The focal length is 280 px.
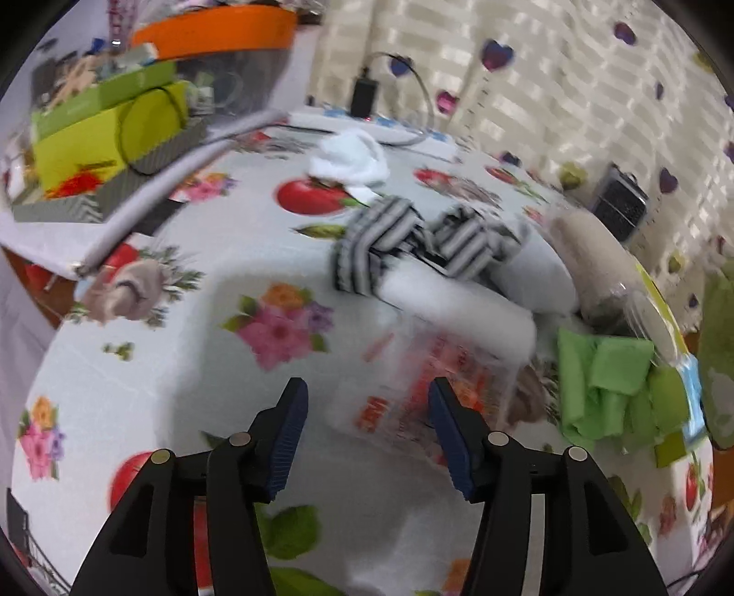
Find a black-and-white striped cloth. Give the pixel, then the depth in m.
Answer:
(381, 239), 0.162 m

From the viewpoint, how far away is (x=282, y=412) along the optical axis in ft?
0.291

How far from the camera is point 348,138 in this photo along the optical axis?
0.701ft

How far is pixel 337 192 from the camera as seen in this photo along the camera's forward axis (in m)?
0.236

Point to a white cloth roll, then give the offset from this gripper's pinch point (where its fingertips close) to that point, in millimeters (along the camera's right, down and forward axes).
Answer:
(459,312), offset (54, -34, 26)

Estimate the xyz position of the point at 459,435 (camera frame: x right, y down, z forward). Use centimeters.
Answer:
(2.9, 3.8, 7.8)

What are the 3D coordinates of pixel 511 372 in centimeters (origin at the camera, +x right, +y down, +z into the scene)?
(8.7, 3.6, 15.1)

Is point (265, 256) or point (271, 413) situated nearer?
point (271, 413)

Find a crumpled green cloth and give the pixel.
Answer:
(606, 390)

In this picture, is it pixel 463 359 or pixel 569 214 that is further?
pixel 569 214

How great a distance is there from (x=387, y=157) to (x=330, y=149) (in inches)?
5.26

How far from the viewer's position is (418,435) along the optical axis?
122 mm

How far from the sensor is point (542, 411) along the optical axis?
140 mm

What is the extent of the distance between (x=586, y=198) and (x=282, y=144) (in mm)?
620

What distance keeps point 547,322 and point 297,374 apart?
186 mm

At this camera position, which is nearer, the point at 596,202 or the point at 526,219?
the point at 526,219

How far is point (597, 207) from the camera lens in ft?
1.191

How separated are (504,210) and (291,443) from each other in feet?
1.079

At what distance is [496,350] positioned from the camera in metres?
0.152

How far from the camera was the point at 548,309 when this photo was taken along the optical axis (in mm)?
170
